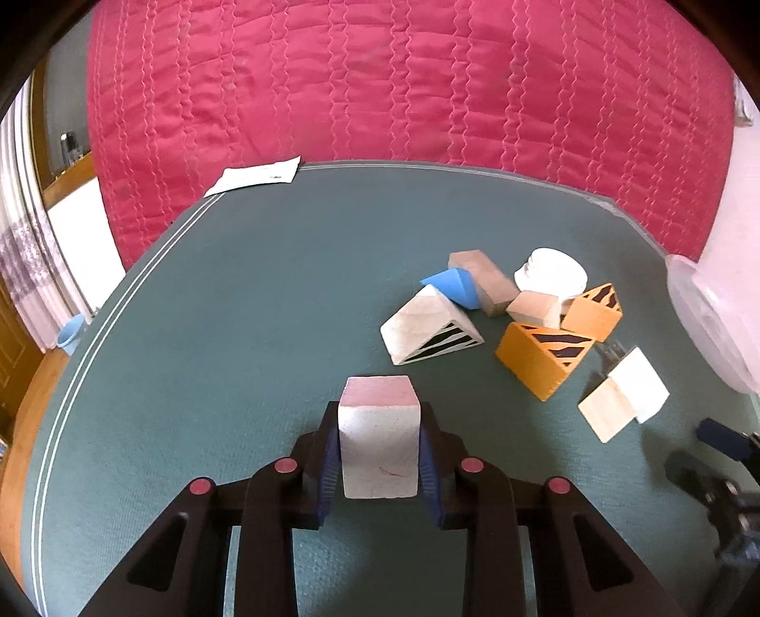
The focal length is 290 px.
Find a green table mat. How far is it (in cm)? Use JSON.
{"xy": [238, 332], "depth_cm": 17.7}
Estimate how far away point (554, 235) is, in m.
0.281
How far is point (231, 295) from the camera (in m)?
0.202
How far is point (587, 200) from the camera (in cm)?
39.9
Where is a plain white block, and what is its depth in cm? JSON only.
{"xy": [379, 451], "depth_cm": 10.2}
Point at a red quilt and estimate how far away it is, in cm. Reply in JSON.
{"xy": [380, 81], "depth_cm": 34.3}
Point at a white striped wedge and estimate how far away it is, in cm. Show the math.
Pixel: (428, 328)
Endpoints: (417, 293), (438, 355)
Span in the image = √((438 − 417)² + (355 − 293)²) = 65 px
True span ≈ 3.7 cm
Depth = focal length × true span / span in the image = 290 × 3.7 / 65 = 16.5 cm
